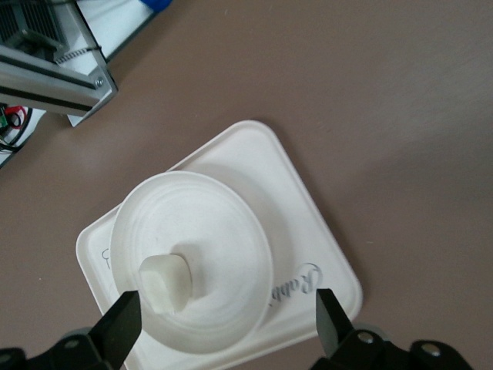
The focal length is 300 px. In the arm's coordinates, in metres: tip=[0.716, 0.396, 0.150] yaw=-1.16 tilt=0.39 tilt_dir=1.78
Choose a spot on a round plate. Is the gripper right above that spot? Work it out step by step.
Round plate: pixel (183, 213)
Where the gripper would land: (289, 239)
Offset right in the picture ≈ -0.120 m
Offset up in the picture ≈ 0.022 m
Picture right, in the arm's axes = (cos(yaw), sin(yaw)) = (cos(-1.16), sin(-1.16)) = (0.399, -0.917)
Picture up, in the arm's axes = (-sin(yaw), cos(yaw)) = (0.917, 0.399)
Move = offset right * picture right + offset up * picture up = -0.120 * (0.399, -0.917) + 0.022 * (0.917, 0.399) = (-0.028, 0.119) m
New position = tip + move = (0.716, 0.396) + (-0.028, 0.119) = (0.688, 0.515) m
Length of the move = sqrt((-0.028)^2 + 0.119^2) = 0.122 m
Lined up (within 0.02 m)? 0.122 >= 0.02, so no
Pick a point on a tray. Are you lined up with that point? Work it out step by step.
Tray: pixel (245, 157)
Where the gripper would land: (289, 239)
Offset right in the picture ≈ -0.046 m
Offset up in the picture ≈ 0.082 m
Picture right, in the arm's axes = (cos(yaw), sin(yaw)) = (cos(-1.16), sin(-1.16)) = (0.399, -0.917)
Picture up, in the arm's axes = (-sin(yaw), cos(yaw)) = (0.917, 0.399)
Move = offset right * picture right + offset up * picture up = -0.046 * (0.399, -0.917) + 0.082 * (0.917, 0.399) = (0.057, 0.075) m
New position = tip + move = (0.716, 0.396) + (0.057, 0.075) = (0.773, 0.471) m
Length of the move = sqrt(0.057^2 + 0.075^2) = 0.094 m
Lined up (within 0.02 m)? 0.094 >= 0.02, so no
